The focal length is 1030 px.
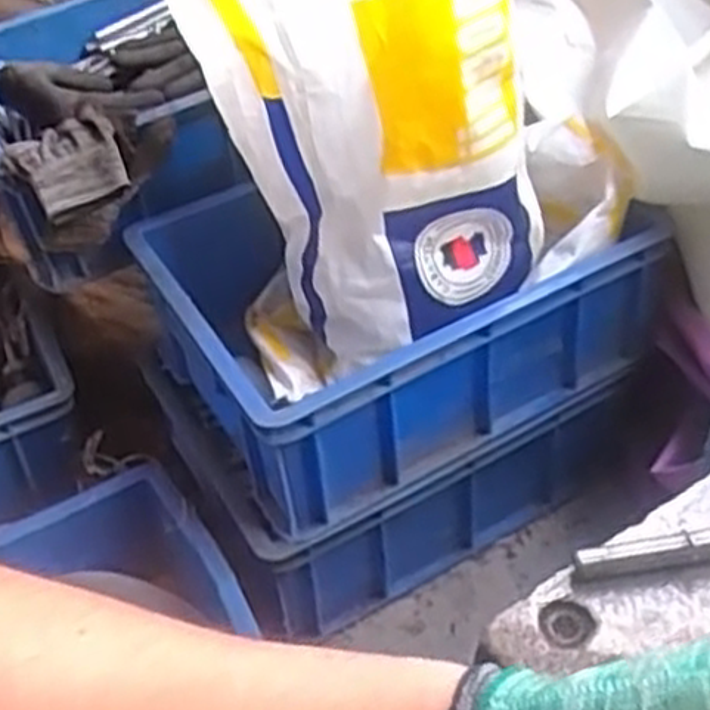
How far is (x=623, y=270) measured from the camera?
835mm

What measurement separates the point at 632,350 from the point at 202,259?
1.289ft

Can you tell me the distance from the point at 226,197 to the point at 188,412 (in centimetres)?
20.0

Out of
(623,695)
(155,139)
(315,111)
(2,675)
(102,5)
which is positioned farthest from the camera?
(102,5)

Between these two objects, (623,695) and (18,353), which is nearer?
(623,695)

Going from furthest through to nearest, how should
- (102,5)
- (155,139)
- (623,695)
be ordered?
1. (102,5)
2. (155,139)
3. (623,695)

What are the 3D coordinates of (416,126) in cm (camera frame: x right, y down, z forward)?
(4.5, -16.6, 73.0)

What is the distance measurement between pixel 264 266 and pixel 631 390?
1.157ft

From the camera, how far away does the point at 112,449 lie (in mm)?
1027

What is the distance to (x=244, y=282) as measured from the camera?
38.00 inches

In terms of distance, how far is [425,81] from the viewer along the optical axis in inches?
27.81

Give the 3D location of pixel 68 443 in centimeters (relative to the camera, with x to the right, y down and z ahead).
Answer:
(-26.0, 7.8, 95.3)

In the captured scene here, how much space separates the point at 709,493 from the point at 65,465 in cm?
65.1

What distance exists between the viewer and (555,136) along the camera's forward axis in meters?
0.883

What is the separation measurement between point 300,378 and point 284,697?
23.58 inches

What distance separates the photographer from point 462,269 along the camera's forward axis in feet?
2.763

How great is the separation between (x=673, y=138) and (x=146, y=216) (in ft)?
1.480

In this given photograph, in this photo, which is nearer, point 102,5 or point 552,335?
point 552,335

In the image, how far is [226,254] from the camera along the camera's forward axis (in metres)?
0.953

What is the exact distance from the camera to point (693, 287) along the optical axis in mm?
865

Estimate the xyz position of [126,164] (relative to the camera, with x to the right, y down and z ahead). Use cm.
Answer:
(-18.8, -15.7, 83.6)

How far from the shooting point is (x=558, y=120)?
0.917 meters

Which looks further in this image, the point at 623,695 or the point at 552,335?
the point at 552,335
